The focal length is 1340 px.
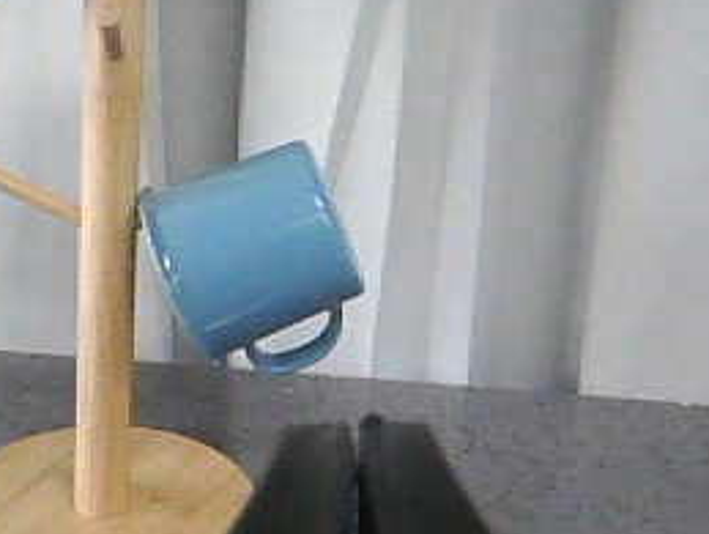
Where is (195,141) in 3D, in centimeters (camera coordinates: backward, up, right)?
(-68.5, 6.4, -8.1)

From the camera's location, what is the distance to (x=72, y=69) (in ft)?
2.093

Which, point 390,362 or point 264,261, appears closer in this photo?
point 264,261

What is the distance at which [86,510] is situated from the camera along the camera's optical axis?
557 millimetres

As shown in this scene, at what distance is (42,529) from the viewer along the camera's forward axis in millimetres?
546

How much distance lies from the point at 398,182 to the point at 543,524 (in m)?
0.175

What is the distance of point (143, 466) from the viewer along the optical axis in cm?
59.2

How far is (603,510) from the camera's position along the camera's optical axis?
2.005 ft

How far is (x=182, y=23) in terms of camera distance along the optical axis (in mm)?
661

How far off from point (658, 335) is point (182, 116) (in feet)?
0.879

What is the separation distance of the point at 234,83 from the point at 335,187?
0.077 m

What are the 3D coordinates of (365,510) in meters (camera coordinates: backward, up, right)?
(-0.097, -0.017, 0.001)

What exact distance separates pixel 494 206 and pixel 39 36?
0.238m

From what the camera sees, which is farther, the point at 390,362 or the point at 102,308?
the point at 390,362

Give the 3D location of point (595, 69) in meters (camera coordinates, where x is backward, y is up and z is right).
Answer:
(-0.658, 0.097, 0.118)

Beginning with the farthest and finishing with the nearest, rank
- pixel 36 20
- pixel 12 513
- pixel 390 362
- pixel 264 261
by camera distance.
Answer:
pixel 390 362
pixel 36 20
pixel 12 513
pixel 264 261

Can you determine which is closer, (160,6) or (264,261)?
(264,261)

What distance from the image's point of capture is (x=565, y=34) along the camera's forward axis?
651 mm

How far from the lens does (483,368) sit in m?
0.719

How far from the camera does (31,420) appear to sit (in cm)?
64.3

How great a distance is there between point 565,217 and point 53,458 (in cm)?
28.1

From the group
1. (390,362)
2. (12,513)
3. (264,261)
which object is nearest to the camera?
(264,261)

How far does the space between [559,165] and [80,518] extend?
0.961ft
